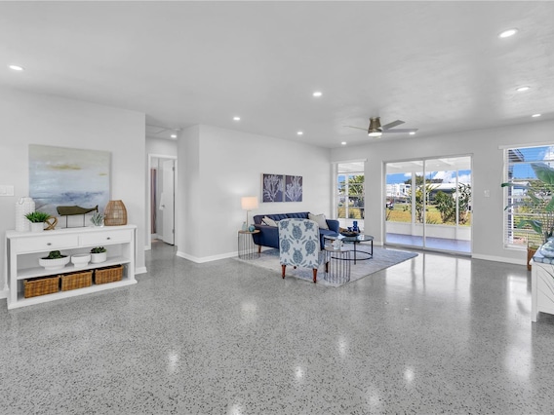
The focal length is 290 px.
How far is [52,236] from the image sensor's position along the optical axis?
364 cm

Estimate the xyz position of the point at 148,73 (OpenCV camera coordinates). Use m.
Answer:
(-1.46, -1.52, 3.31)

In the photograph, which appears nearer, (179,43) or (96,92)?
(179,43)

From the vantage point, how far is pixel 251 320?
3095 mm

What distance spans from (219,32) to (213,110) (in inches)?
91.8

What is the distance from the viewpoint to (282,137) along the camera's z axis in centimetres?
718

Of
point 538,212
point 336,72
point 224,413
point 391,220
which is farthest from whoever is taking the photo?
point 391,220

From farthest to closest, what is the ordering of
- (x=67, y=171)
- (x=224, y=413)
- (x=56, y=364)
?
(x=67, y=171)
(x=56, y=364)
(x=224, y=413)

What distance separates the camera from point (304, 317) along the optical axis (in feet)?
10.4

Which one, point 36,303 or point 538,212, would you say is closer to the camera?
point 36,303

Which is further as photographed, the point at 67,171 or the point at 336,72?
the point at 67,171

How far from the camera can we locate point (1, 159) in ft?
11.9

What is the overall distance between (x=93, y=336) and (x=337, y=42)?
3.52 meters

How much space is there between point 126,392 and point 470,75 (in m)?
4.51

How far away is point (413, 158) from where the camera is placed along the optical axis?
720 cm

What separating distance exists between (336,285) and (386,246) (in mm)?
3913

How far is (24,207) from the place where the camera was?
364 cm

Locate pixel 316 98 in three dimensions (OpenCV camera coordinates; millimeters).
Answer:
(567, -1566, 4254)

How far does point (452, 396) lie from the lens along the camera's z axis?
1945mm

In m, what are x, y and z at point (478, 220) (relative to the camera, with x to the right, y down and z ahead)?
(4.24, 0.28, 6.29)

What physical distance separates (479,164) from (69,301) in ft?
24.8

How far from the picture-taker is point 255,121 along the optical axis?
5.51m

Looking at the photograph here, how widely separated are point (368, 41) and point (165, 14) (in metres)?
1.73
